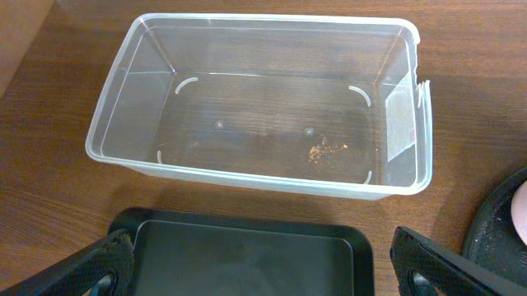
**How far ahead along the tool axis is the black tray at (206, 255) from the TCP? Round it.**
14 cm forward.

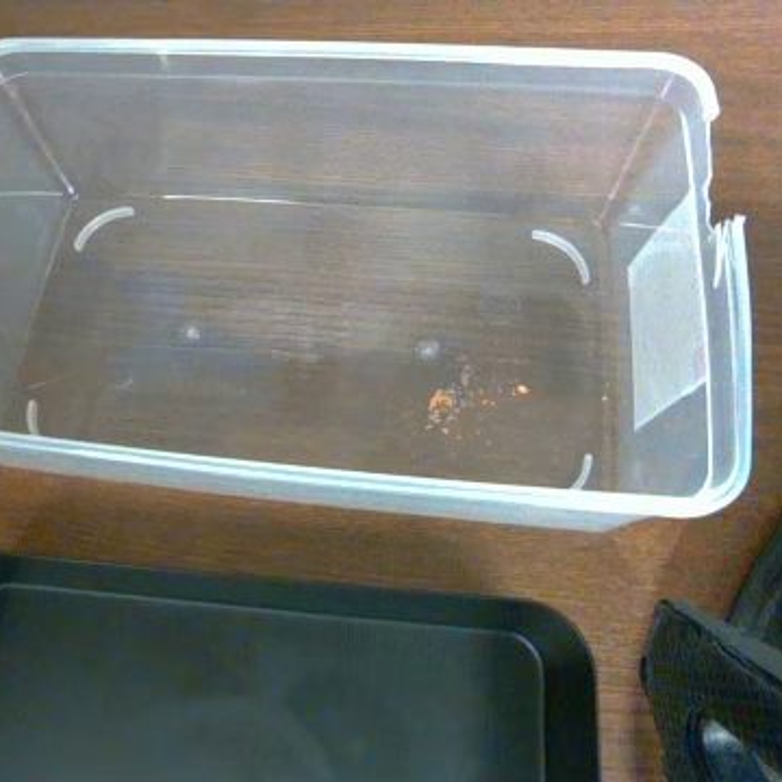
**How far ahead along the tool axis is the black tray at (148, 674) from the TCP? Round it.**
14 cm forward.

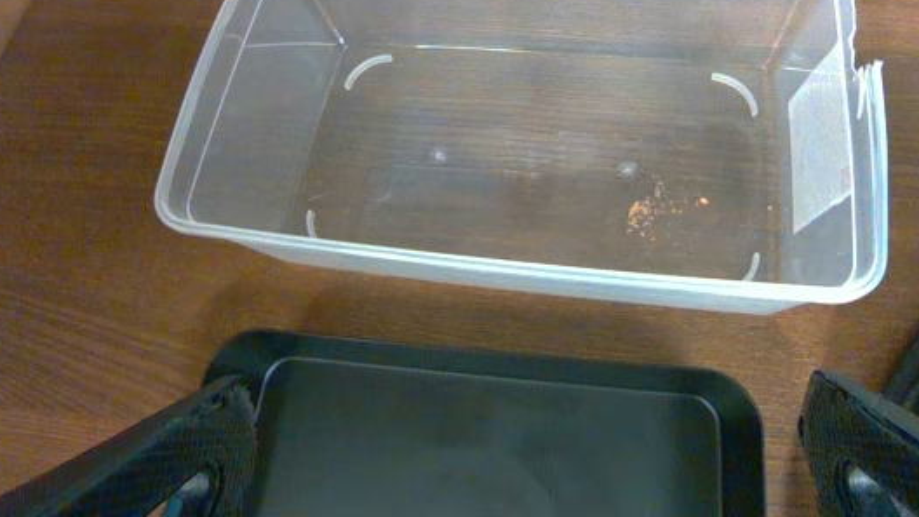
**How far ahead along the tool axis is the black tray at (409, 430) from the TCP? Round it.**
14 cm forward.

